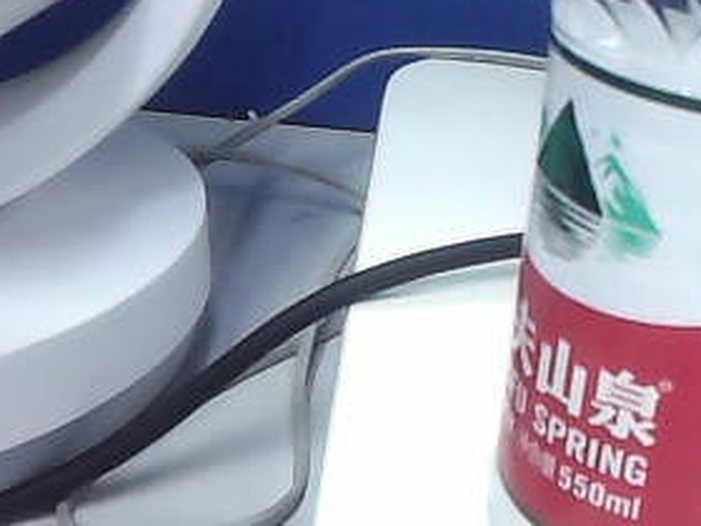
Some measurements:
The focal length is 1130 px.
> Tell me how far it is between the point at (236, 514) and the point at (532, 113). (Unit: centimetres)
Around 19.7 cm
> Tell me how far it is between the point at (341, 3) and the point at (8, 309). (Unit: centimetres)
Around 26.1 cm
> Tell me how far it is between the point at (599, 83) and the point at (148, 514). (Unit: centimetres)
Around 21.6 cm
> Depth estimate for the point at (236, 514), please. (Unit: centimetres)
Around 33.8 cm
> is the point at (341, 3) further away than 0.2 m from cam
Yes
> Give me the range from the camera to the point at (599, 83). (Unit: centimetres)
Around 16.8 cm
